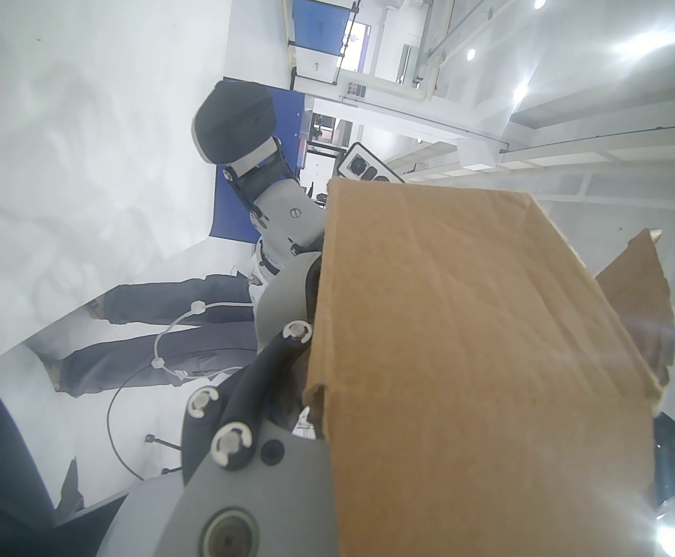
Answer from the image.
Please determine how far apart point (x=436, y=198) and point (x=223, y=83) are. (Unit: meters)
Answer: They're about 0.140 m apart.
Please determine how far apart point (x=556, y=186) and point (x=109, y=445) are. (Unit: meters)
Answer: They're about 6.449 m apart.
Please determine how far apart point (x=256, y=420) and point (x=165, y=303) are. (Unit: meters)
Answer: They're about 1.170 m apart.
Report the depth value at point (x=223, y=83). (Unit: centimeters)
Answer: It's roughly 14.2 cm from the lens.
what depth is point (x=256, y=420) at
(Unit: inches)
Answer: It's about 2.5 in away.
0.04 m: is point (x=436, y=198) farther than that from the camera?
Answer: Yes
